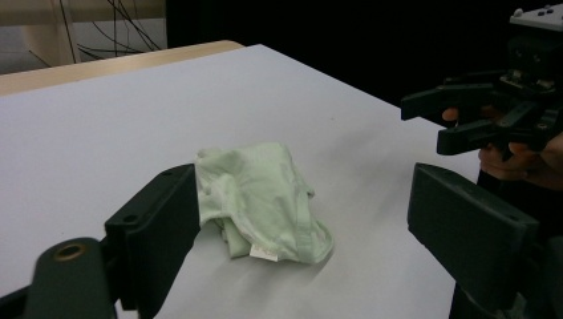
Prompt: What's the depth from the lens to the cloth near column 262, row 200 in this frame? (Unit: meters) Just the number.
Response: 0.247

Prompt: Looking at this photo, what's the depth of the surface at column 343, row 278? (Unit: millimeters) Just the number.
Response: 253

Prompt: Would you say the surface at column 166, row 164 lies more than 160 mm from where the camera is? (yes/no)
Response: yes

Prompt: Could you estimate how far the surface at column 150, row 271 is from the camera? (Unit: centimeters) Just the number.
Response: 6.7

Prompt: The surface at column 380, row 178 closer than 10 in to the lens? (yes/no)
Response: no

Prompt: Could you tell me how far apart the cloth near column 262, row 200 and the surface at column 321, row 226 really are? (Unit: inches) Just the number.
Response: 2.9

